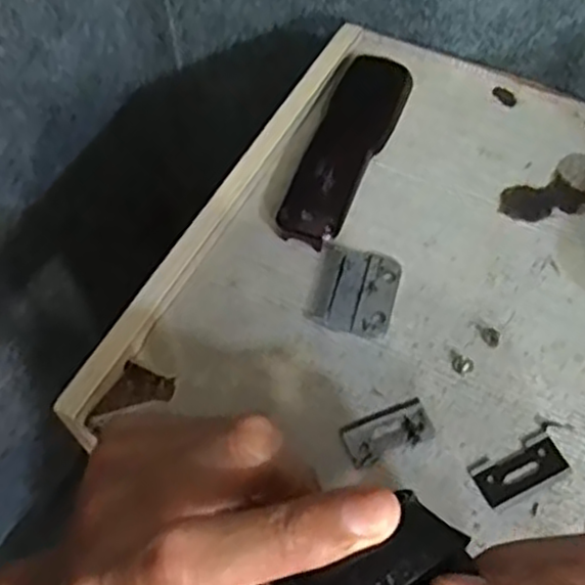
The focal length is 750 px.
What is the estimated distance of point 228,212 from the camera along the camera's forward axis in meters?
0.407

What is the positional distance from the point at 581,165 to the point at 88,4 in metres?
0.413

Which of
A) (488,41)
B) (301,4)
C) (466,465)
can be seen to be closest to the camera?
(466,465)

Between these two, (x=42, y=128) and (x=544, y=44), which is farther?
(x=42, y=128)

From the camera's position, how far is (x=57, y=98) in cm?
61.8

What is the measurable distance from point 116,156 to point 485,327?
0.449m

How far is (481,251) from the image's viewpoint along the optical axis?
39.3 cm

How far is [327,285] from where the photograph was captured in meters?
0.381

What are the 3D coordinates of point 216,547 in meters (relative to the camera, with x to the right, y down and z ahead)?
(-0.017, 0.058, 0.170)

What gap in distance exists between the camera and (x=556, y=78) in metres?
0.475

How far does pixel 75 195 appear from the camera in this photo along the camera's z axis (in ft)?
2.264

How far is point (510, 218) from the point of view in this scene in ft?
1.316

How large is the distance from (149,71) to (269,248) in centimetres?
36.6

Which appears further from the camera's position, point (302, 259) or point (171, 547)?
point (302, 259)

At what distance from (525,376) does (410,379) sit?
54 millimetres

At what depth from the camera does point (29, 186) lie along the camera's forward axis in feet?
2.058

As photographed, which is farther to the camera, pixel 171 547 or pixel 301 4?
pixel 301 4

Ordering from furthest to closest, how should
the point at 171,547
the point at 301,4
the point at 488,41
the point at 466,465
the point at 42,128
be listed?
the point at 42,128 > the point at 301,4 > the point at 488,41 > the point at 466,465 > the point at 171,547

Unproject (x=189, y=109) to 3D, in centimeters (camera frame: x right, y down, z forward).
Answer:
(-9.9, -17.5, 71.8)

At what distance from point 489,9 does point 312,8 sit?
13.3 centimetres

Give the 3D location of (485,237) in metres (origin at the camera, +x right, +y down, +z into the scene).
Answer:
(0.103, -0.029, 0.397)

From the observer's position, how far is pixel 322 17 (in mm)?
536

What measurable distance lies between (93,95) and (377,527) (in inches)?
22.34
